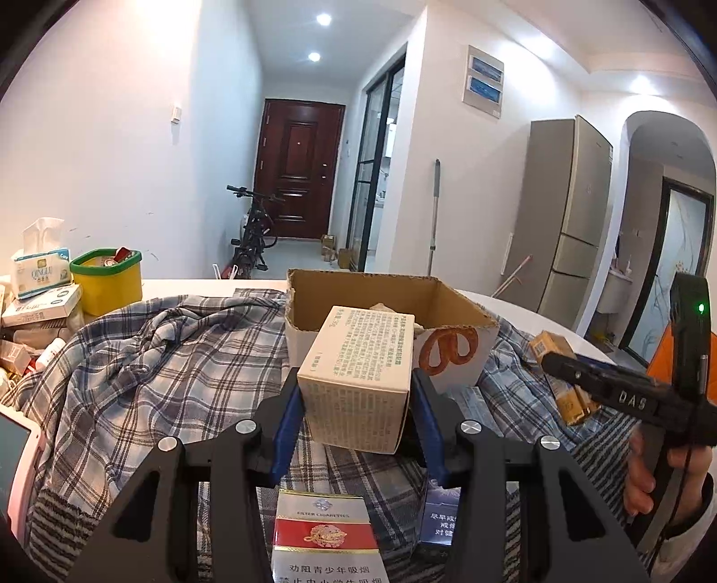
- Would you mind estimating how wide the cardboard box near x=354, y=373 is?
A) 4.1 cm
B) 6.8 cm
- A
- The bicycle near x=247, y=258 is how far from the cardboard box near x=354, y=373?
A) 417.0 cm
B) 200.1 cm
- B
